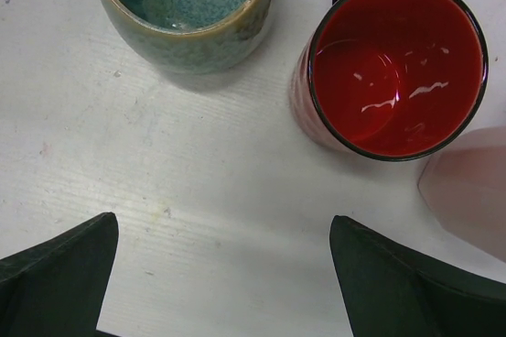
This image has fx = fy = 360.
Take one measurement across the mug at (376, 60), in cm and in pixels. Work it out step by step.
True size ≈ 8.8 cm
Endpoints: (313, 36), (480, 101)
Size in the image = √((480 - 313)² + (101 - 36)²) = 179 px
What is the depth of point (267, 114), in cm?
26.0
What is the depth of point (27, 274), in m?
0.082
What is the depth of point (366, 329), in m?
0.111
